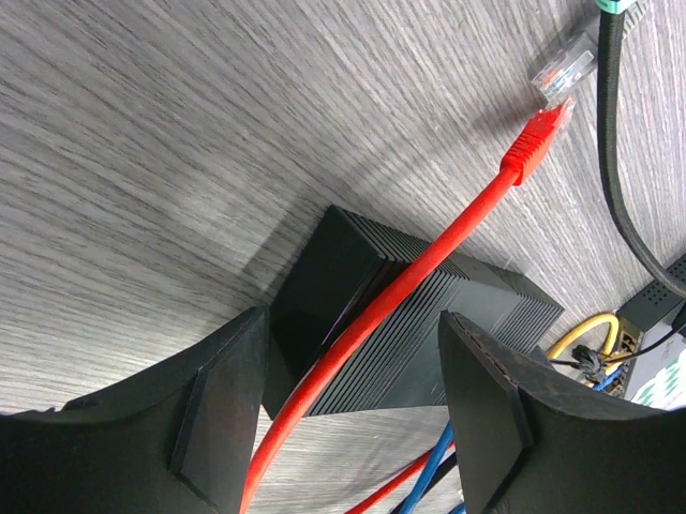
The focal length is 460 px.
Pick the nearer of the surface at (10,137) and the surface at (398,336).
surface at (10,137)
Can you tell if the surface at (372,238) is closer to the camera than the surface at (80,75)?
No
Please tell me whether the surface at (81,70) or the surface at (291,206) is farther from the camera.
surface at (291,206)
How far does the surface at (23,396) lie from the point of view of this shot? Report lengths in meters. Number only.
0.129
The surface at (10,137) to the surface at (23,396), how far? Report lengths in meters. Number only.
0.075
